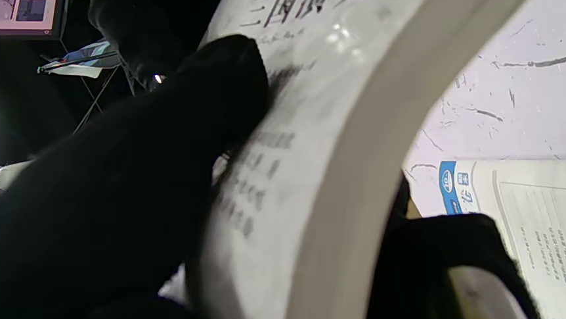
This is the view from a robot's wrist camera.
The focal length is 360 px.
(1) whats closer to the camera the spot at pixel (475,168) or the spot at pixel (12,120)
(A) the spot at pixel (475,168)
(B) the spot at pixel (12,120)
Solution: A
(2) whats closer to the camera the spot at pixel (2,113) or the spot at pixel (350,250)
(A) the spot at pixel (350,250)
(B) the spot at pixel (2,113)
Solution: A
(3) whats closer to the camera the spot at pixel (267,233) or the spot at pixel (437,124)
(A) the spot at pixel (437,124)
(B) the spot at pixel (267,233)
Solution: B
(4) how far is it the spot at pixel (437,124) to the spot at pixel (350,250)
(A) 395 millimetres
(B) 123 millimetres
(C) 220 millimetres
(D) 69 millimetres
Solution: A
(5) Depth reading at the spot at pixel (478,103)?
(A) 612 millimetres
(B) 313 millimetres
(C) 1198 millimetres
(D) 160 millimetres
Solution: B
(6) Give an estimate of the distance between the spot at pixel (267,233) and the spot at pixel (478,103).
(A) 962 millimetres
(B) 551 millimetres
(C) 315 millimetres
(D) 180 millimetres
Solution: C
